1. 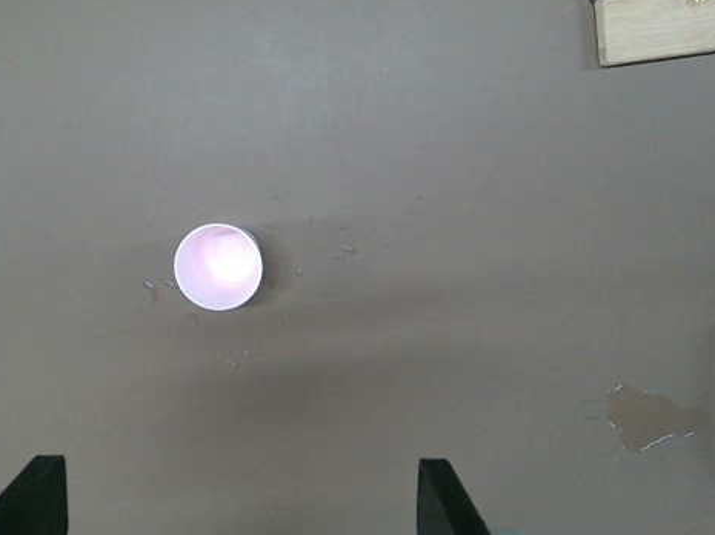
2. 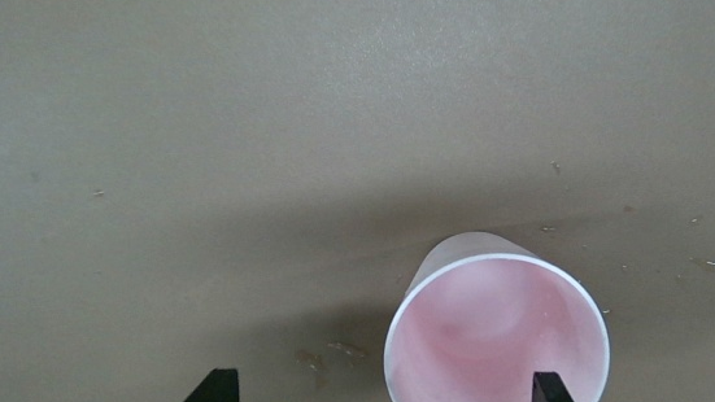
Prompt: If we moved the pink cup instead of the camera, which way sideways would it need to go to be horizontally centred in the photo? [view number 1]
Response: right

